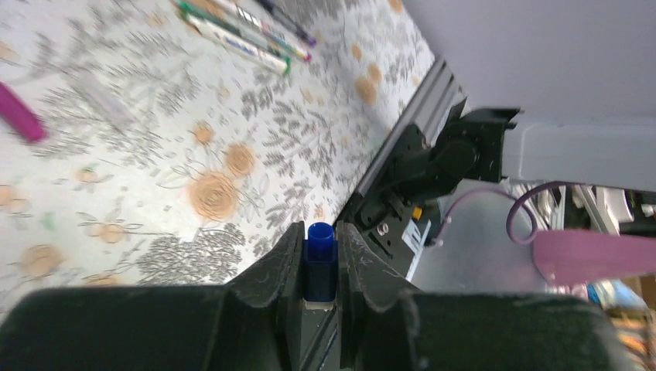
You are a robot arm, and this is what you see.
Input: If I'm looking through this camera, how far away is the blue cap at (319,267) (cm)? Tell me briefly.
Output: 11.6 cm.
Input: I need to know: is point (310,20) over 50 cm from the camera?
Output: No
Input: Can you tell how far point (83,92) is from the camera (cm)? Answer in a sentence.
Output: The camera is 22.9 cm from point (83,92).
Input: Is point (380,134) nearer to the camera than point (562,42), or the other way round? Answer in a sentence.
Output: That's point (380,134).
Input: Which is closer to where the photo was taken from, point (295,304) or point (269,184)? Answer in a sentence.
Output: Point (295,304) is nearer.
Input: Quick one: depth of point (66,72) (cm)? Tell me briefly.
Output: Maybe 22.6 cm.
